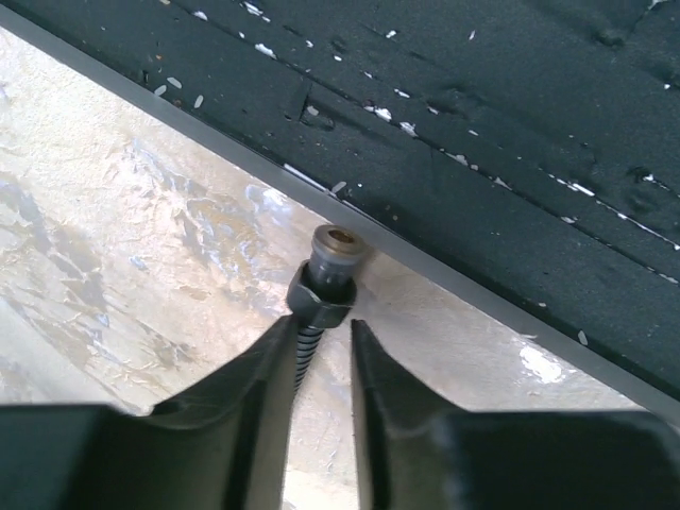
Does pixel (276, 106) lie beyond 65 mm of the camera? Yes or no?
Yes.

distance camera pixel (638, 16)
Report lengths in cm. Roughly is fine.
It's about 9 cm away.

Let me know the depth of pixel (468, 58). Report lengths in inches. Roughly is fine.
It's roughly 4 in from the lens.

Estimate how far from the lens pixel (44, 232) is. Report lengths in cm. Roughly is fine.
Depth: 20 cm.

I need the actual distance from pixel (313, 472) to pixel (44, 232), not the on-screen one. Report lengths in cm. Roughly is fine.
Just about 18 cm.

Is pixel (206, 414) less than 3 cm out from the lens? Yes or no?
No.

